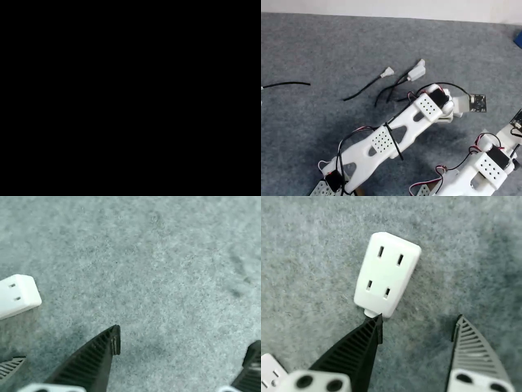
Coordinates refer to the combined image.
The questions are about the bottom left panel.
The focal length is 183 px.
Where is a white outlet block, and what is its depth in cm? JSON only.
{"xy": [18, 294], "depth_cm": 15.1}
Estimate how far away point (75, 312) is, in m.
0.173
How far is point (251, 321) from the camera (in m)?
0.176
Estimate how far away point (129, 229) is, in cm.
18.6
